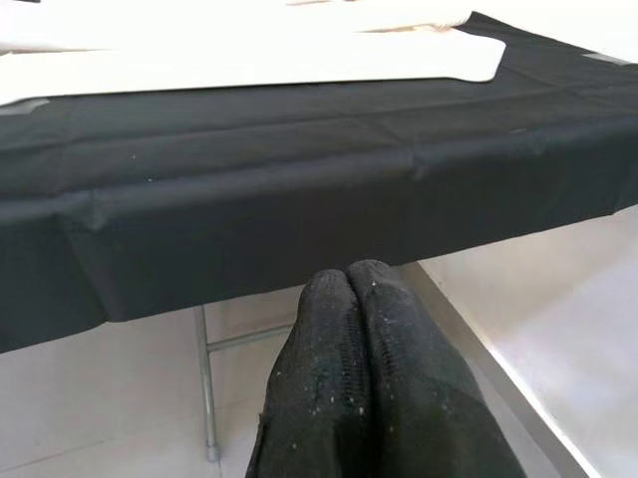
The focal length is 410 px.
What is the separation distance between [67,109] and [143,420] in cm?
69.3

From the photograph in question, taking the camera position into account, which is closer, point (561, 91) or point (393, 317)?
point (393, 317)

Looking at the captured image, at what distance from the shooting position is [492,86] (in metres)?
0.442

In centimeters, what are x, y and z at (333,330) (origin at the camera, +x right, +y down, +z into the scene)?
(0.2, 1.6, 6.8)

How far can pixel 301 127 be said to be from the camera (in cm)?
33.2

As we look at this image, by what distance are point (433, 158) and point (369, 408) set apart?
0.885 feet

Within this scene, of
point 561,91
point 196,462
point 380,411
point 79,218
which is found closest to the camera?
point 380,411

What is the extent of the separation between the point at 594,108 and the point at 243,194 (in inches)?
14.01

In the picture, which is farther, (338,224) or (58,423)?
(58,423)

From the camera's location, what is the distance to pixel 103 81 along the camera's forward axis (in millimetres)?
358

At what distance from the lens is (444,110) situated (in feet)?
1.243

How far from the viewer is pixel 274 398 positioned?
0.063m

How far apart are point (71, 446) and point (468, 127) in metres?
0.893

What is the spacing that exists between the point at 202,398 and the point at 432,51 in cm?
76.3

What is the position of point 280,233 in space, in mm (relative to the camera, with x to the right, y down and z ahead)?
(-28, -1, 279)

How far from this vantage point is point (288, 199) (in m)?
0.272

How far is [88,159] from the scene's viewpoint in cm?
27.2

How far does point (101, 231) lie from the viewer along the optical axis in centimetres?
23.7

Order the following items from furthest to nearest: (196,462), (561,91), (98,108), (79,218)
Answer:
(196,462), (561,91), (98,108), (79,218)

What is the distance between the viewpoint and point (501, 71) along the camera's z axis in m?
0.494

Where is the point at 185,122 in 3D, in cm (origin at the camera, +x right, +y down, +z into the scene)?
(-10.8, -8.9, 32.7)

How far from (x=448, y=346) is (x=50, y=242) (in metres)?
0.241

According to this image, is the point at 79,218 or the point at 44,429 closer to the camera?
the point at 79,218
